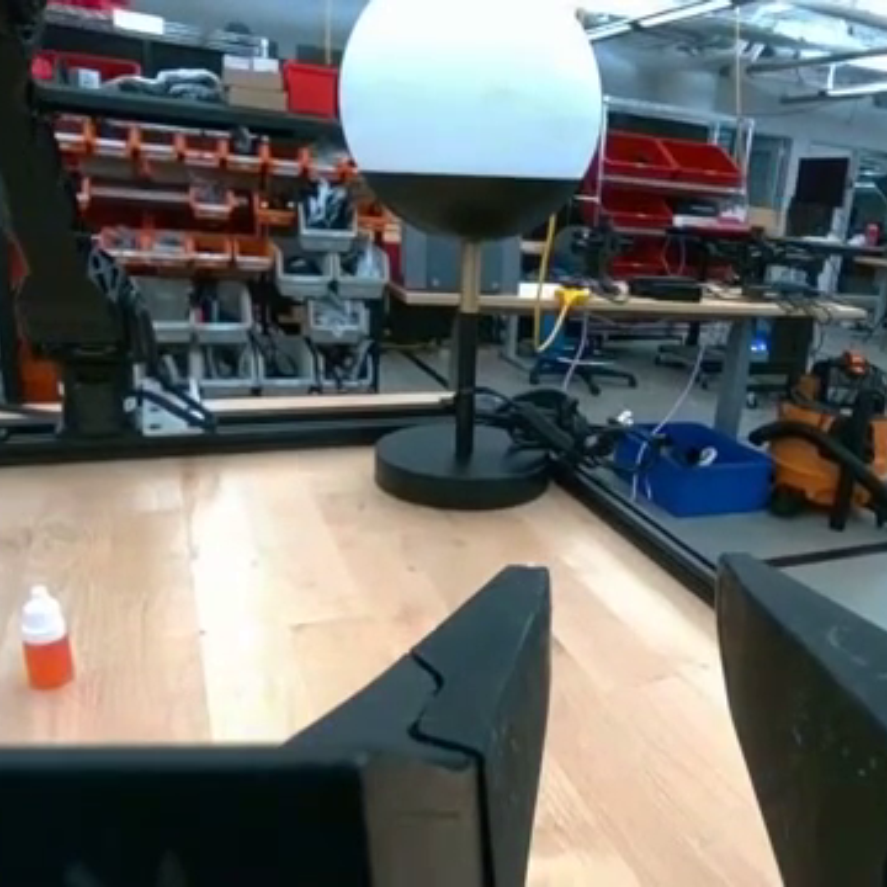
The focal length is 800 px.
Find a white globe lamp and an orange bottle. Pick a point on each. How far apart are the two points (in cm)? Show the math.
White globe lamp: at (469, 72), depth ≈ 54.6 cm
Orange bottle: at (48, 644), depth ≈ 38.1 cm
Gap across the image ≈ 39.8 cm
Depth gap = 54.6 - 38.1 = 16.5 cm
Straight-line distance = sqrt(gap across the image^2 + depth gap^2) = sqrt(39.8^2 + 16.5^2) = 43.1 cm
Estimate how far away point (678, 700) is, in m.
0.42
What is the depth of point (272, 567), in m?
0.52
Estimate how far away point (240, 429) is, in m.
0.74
